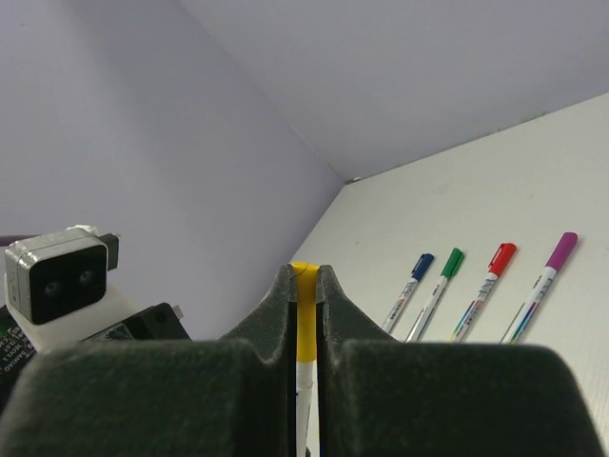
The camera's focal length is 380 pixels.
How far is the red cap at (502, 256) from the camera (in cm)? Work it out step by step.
Actual size: about 3.9 cm
Edge pixels: (492, 274), (510, 243)
Size in the image = sqrt((510 - 492)^2 + (274 - 243)^2) = 36 px
Distance from the camera = focal length * actual size / size in the image = 380 * 3.9 / 36 = 41.2 cm
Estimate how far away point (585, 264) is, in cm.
32.3
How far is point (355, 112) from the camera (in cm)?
78.7
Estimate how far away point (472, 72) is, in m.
0.58
